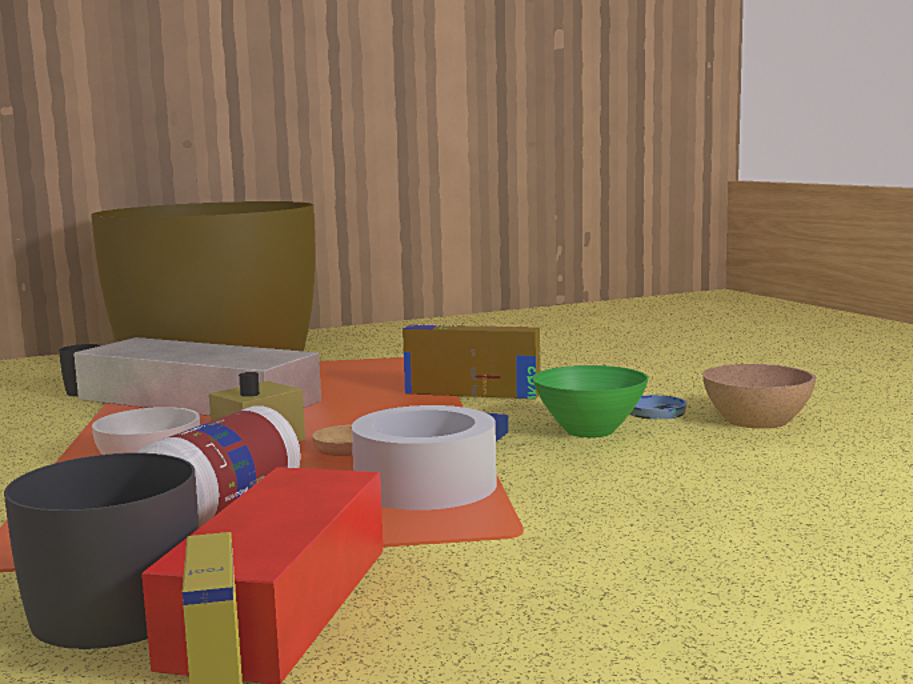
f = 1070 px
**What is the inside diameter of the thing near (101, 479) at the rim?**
roughly 9.7 centimetres

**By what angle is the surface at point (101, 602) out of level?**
roughly 85°

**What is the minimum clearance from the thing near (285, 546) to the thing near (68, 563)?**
roughly 0.8 centimetres

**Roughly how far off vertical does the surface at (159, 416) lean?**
roughly 5°

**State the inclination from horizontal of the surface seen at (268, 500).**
roughly 0°

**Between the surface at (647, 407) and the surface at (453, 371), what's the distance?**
roughly 19.2 centimetres

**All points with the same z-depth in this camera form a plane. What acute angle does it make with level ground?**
roughly 79°

